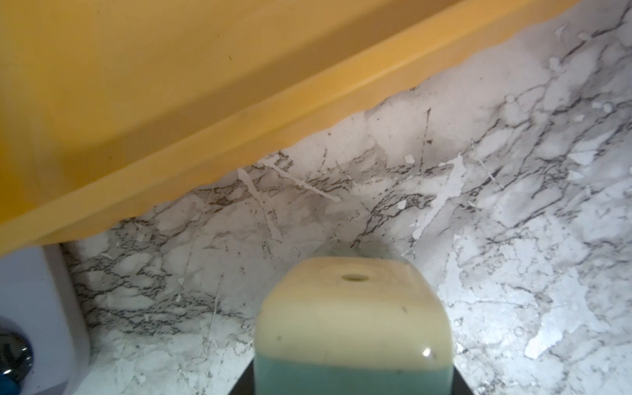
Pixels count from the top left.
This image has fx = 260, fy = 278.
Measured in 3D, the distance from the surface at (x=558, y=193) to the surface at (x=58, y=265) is 27.9 centimeters.
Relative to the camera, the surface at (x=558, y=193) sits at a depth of 11.8 centimeters.
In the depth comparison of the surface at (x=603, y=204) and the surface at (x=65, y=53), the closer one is the surface at (x=603, y=204).
